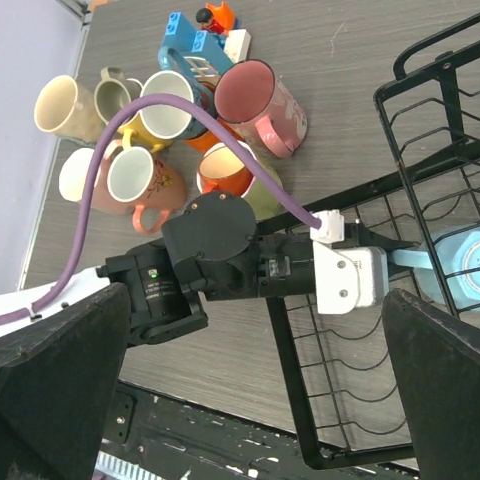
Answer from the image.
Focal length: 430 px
1. From the camera's perspective, is 'to the right of the light blue mug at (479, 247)' a wrong description of where the cup is?
[A] yes
[B] no
[A] yes
2. In a nearest-first ordering of the cup and the light blue mug by distance from the camera, would placing the light blue mug first be correct or wrong?
[A] wrong
[B] correct
[B] correct
3. Would a camera move just long enough to touch the light blue mug be too short to touch the cup?
[A] no
[B] yes
[B] yes
4. If the cup were moved to the other side of the light blue mug, which way would it travel in the picture, right or left?
[A] left
[B] right
[B] right
